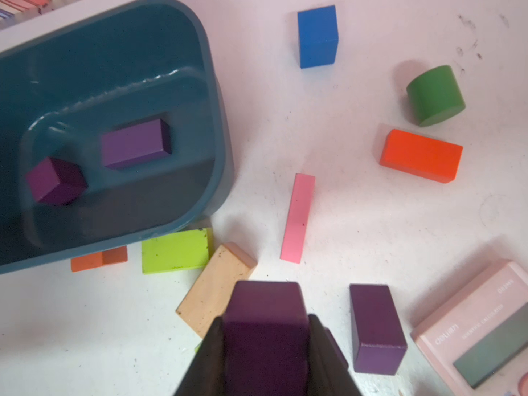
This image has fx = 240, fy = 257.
| width of the cube at (318, 30) in scene | 3.0 cm |
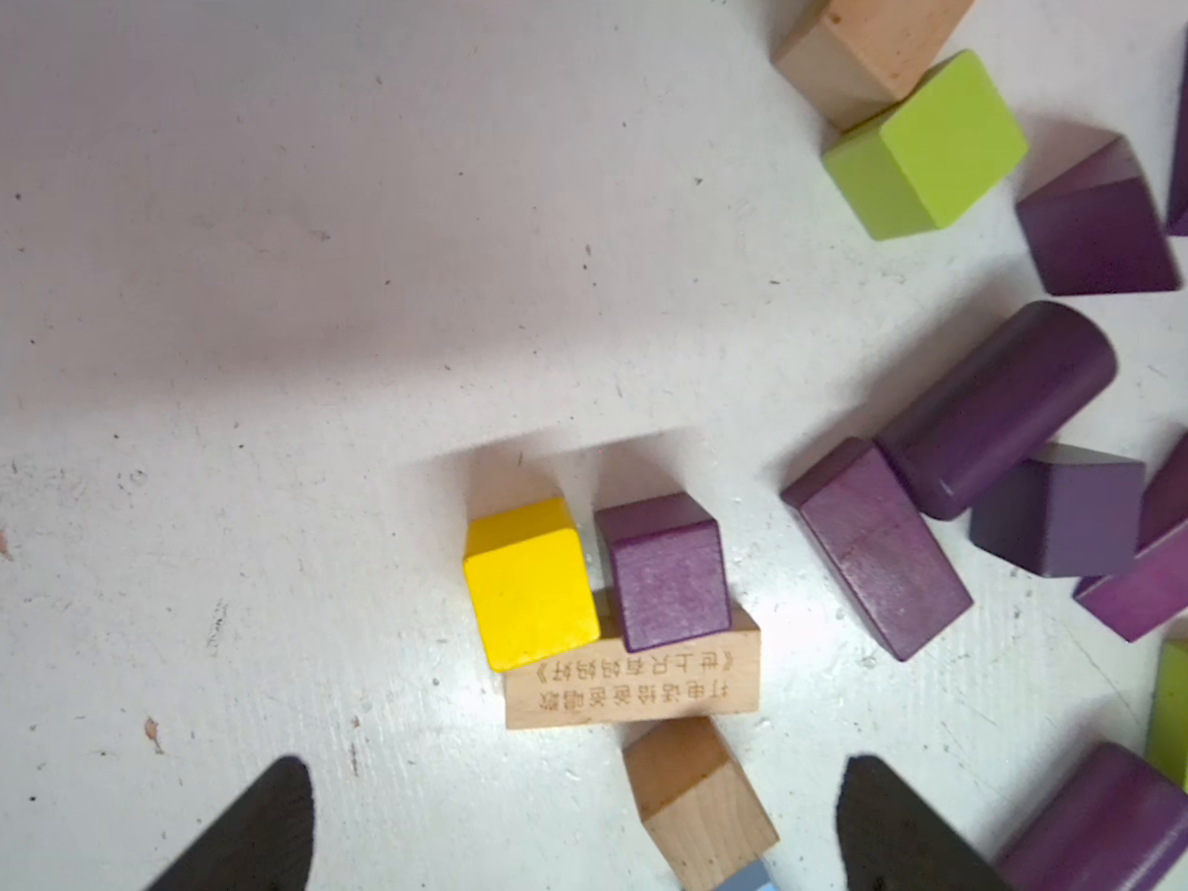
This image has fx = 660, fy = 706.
| width of the purple cube at (849, 498) in scene | 2.8 cm |
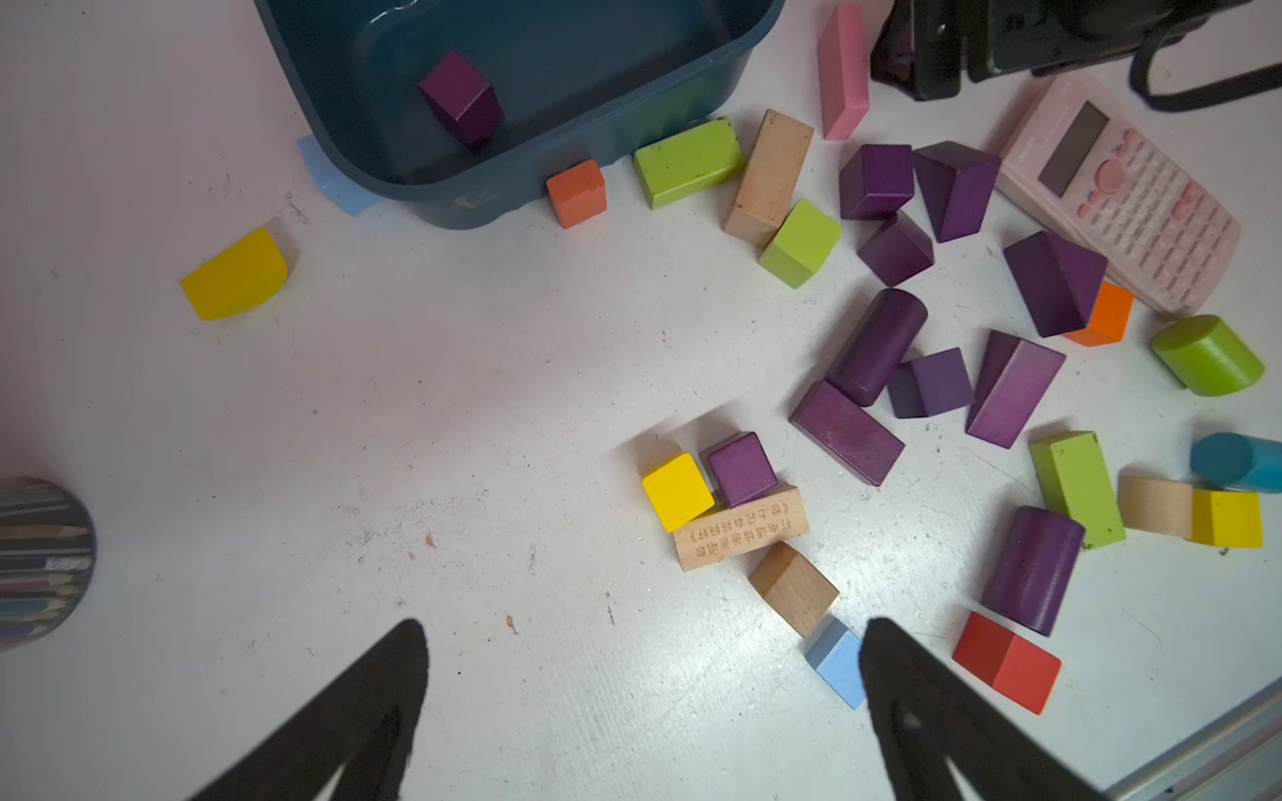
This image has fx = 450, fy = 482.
| width of the yellow cube at (678, 493) in scene | 2.9 cm |
